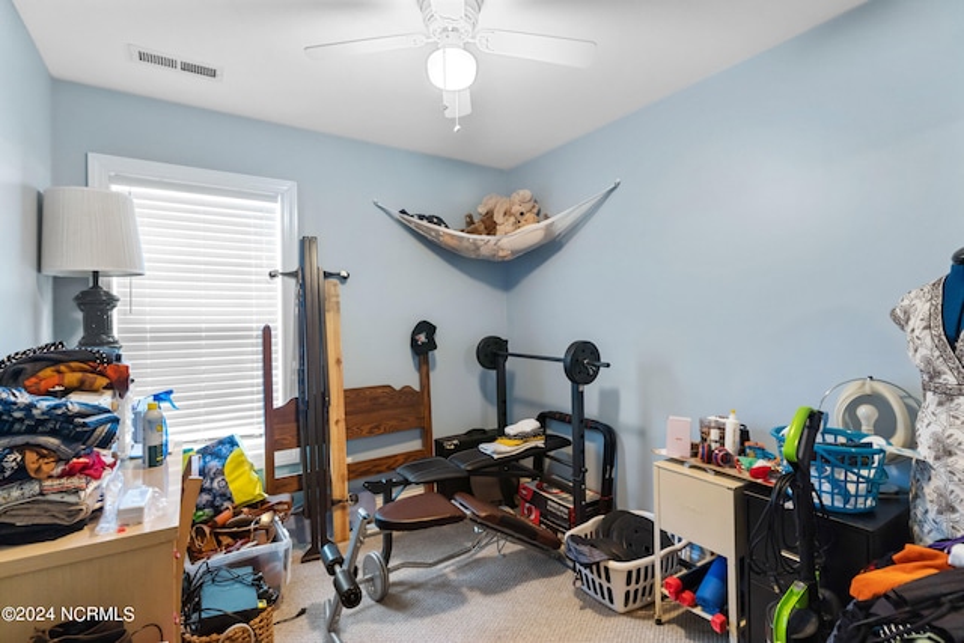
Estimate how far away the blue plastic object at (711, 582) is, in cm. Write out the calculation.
Endpoints: (714, 558), (713, 615)
True size ≈ 23.3 cm
Apparent size = √((714 - 713)² + (615 - 558)²) = 57 px
Focal length ≈ 470 px
Depth = focal length × true size / apparent size = 470 × 23.3 / 57 = 192.1 cm
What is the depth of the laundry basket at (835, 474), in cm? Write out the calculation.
Endpoints: (777, 451), (885, 451)
True size ≈ 36.1 cm
Apparent size = 885 - 777 = 108 px
Depth = focal length × true size / apparent size = 470 × 36.1 / 108 = 157.1 cm
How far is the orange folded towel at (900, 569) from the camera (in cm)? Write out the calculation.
Endpoints: (849, 593), (949, 555)
True size ≈ 28.1 cm
Apparent size = √((949 - 849)² + (593 - 555)²) = 107 px
Depth = focal length × true size / apparent size = 470 × 28.1 / 107 = 123.4 cm
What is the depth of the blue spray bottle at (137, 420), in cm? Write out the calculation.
Endpoints: (164, 389), (164, 457)
True size ≈ 29.3 cm
Apparent size = 457 - 389 = 68 px
Depth = focal length × true size / apparent size = 470 × 29.3 / 68 = 202.5 cm
